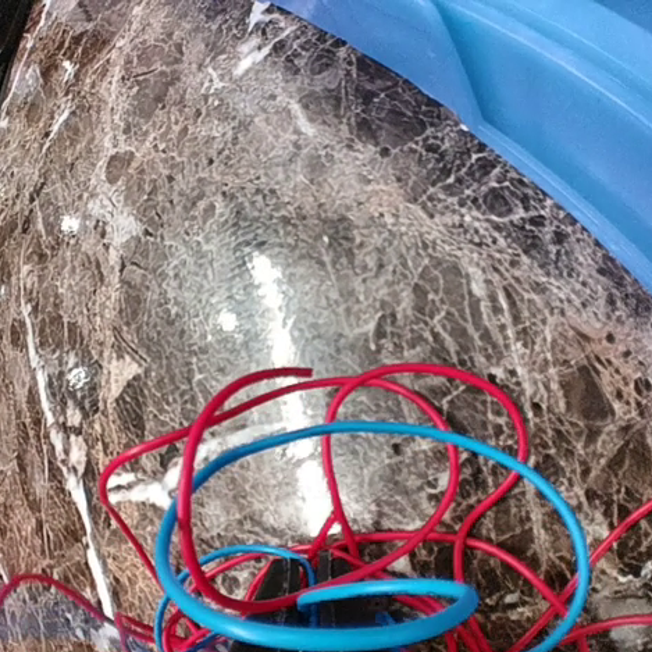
In this image, the smooth-walled blue plastic bin at column 623, row 103 sits on the gripper's right.
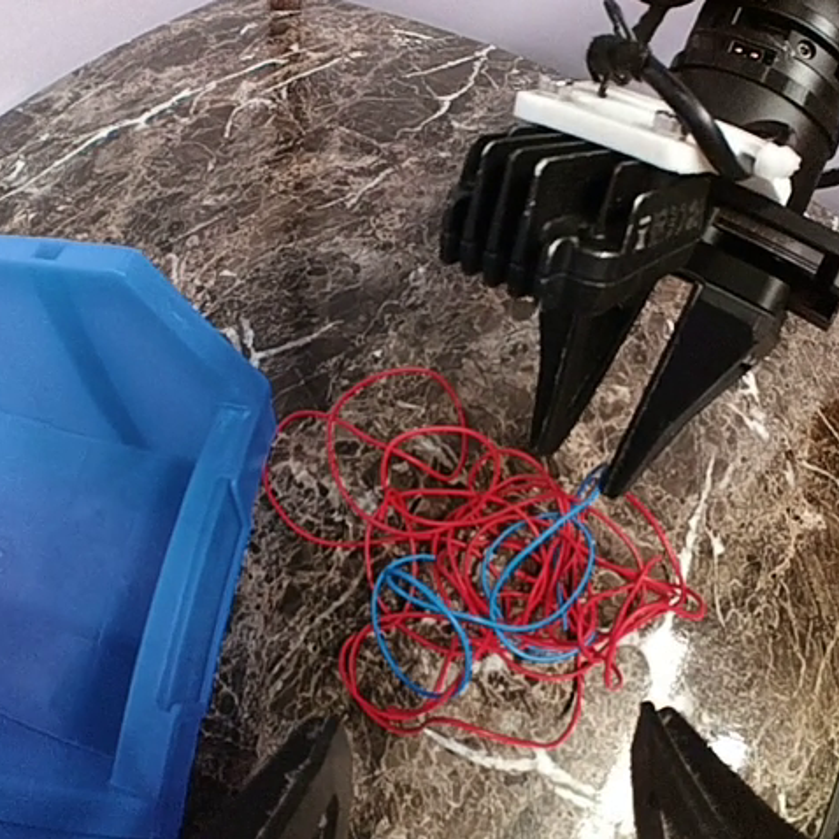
In this image, the smooth-walled blue plastic bin at column 104, row 429 sits on the gripper's left.
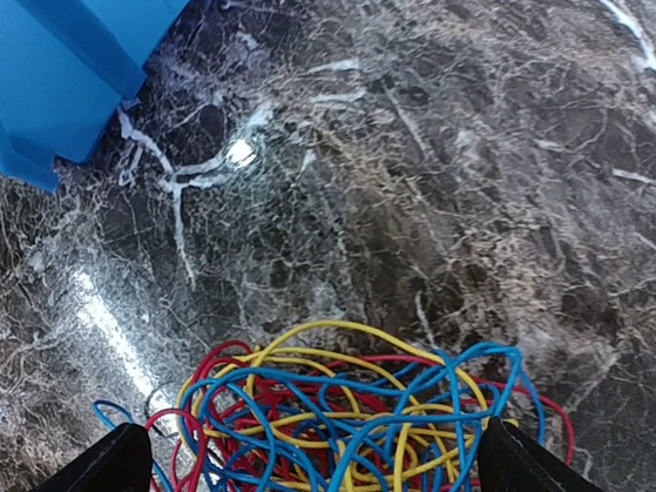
In this image, the smooth-walled blue plastic bin at column 51, row 41 sits on the gripper's left.
